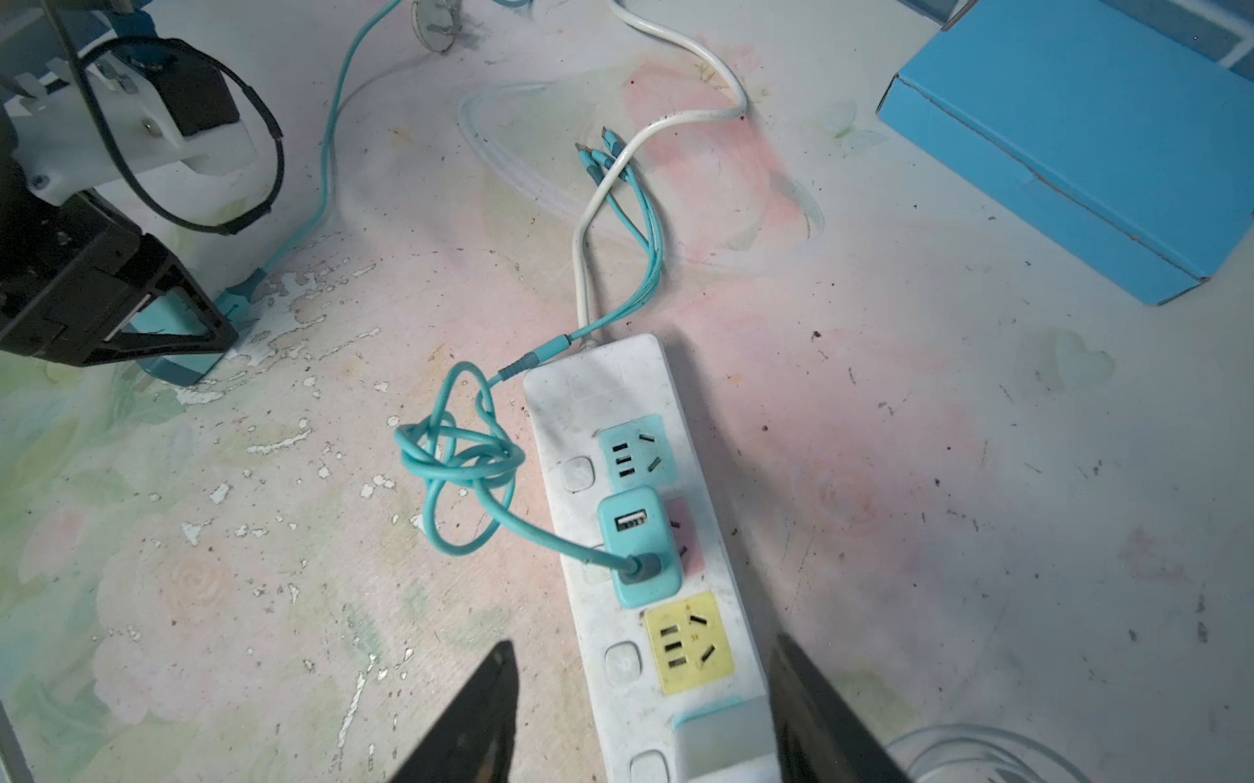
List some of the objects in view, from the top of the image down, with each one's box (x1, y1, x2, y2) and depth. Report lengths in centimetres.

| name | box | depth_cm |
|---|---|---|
| blue box | [878, 0, 1254, 304] | 25.4 |
| white power strip | [524, 335, 780, 783] | 20.0 |

